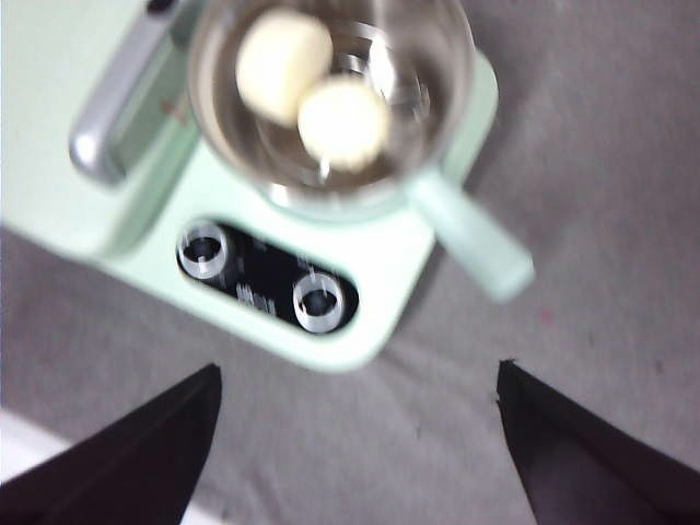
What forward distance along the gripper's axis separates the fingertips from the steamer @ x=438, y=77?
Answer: 7.9 inches
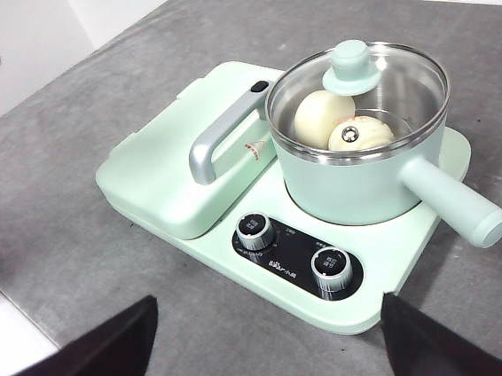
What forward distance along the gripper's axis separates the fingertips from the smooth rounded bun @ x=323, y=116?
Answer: 11.0 inches
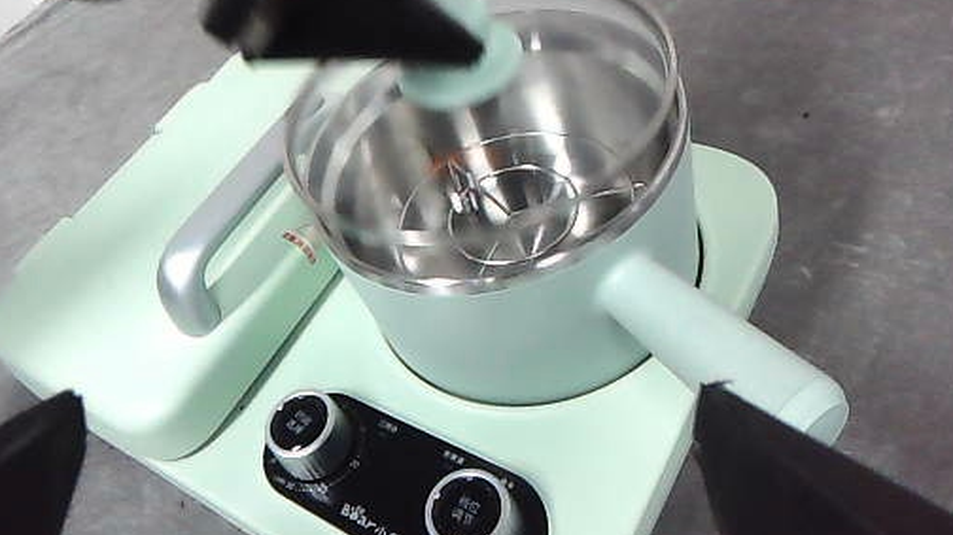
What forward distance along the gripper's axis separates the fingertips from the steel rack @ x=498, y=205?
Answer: 8.8 inches
